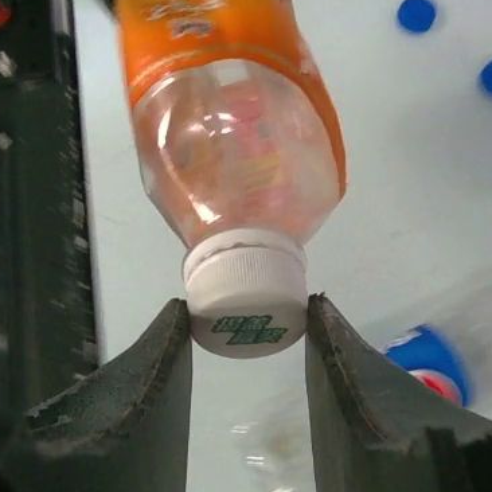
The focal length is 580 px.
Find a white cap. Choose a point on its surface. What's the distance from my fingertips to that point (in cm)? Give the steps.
Where the fingertips would meet: pixel (249, 307), depth ≈ 14.9 cm
White cap: pixel (246, 301), depth ≈ 12.8 cm
Forward = object depth - fingertip depth = 12.8 - 14.9 = -2.1 cm
Right of the fingertips ≈ -0.1 cm
Down from the fingertips ≈ -0.4 cm
Straight-line distance = sqrt(forward^2 + right^2 + down^2) = sqrt((-2.1)^2 + (-0.1)^2 + (-0.4)^2) = 2.1 cm
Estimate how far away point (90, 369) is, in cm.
39.7
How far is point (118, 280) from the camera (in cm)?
41.5
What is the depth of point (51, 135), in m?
0.44
